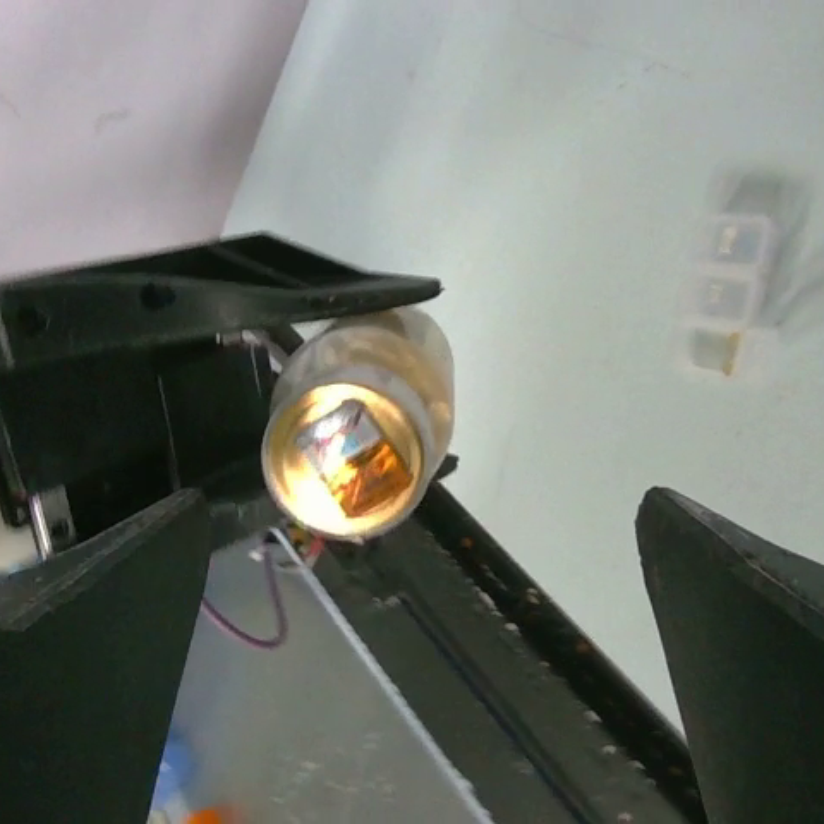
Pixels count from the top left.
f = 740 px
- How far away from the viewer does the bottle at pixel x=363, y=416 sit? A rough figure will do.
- 17 cm
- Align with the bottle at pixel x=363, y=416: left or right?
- Left
